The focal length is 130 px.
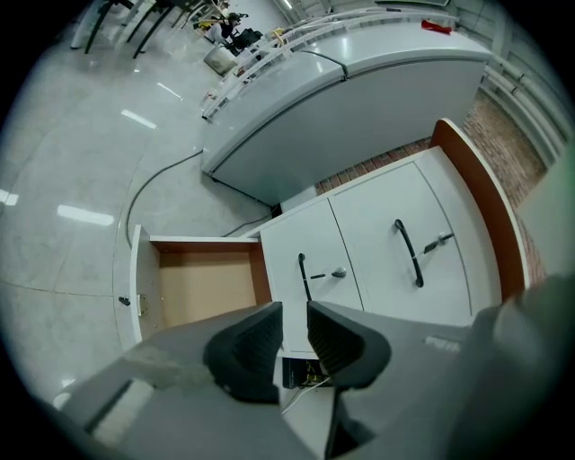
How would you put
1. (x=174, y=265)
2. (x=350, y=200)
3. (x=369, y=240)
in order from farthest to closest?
1. (x=174, y=265)
2. (x=350, y=200)
3. (x=369, y=240)

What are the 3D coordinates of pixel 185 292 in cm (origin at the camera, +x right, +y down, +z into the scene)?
(-27.5, 15.5, 28.3)

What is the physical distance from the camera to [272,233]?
31.4 cm

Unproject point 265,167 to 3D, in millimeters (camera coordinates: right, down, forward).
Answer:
(-117, -299, 578)

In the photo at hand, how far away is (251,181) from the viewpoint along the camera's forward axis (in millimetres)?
645

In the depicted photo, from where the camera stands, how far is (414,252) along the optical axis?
16.8cm

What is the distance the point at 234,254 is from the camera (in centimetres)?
41.0

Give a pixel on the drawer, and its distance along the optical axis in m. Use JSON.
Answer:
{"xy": [202, 287], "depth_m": 0.316}

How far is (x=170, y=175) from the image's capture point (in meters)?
0.385

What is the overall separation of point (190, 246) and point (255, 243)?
0.565 feet

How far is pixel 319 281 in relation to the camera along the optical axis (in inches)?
9.44

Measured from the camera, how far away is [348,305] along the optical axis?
0.677 feet

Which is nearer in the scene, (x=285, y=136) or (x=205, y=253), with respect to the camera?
(x=205, y=253)

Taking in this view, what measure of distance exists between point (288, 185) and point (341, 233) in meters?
0.592

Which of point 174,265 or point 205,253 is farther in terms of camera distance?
point 205,253

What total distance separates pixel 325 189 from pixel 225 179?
57.7 cm

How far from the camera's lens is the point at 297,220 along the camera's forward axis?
28.6 cm

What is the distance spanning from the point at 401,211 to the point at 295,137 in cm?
46.1
